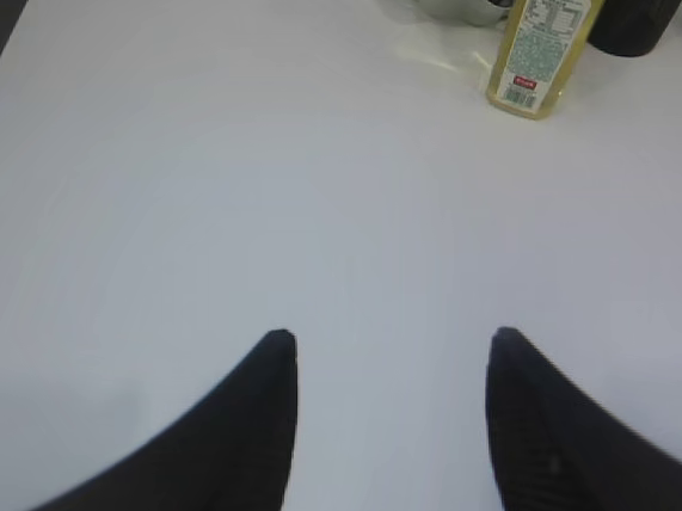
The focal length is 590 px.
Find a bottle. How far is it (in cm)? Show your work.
Position in the image: (547, 32)
Endpoints: (510, 13), (586, 38)
Size in the image = sqrt((586 - 510)^2 + (38 - 13)^2) = 80 px
Physical size: about 5.9 cm
Distance from the camera = focal length * physical size / size in the image = 590 * 5.9 / 80 = 43.5 cm
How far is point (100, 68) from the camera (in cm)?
49.0
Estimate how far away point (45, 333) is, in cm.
36.0
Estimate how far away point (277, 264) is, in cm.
40.1
